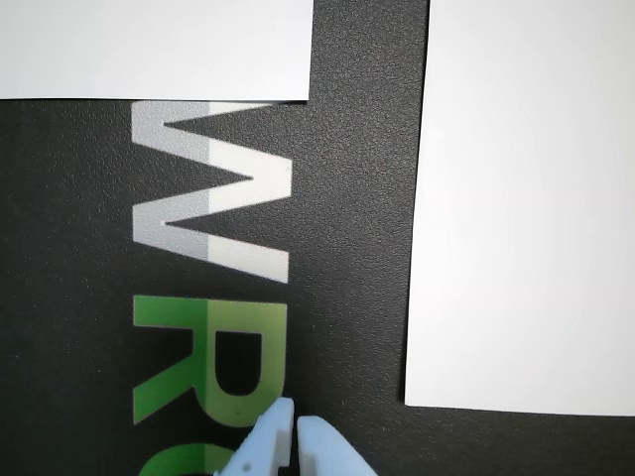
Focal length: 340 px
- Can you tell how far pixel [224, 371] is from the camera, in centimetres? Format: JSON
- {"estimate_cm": 14.3}
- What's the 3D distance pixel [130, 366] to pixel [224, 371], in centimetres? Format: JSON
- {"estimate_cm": 4.0}
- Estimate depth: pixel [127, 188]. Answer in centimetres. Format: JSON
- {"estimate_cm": 13.8}
